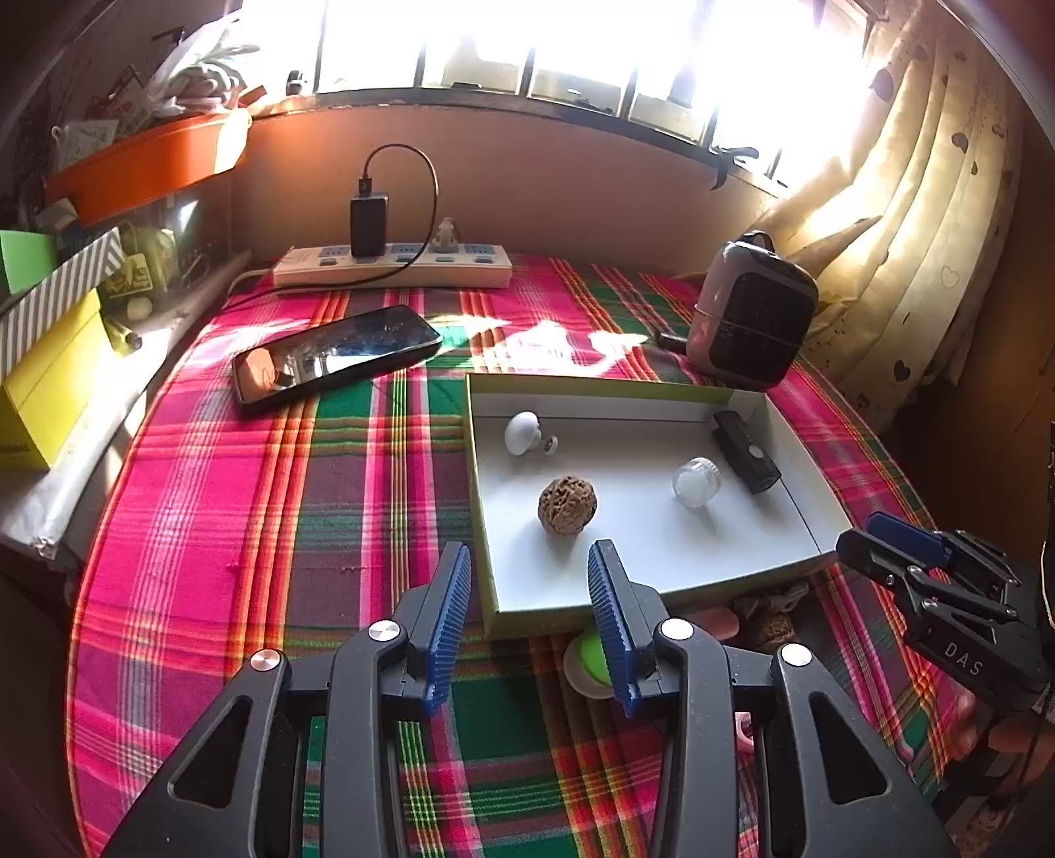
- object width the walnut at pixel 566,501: 3 cm
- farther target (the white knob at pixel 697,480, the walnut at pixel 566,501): the white knob
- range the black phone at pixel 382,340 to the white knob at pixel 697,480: 24 cm
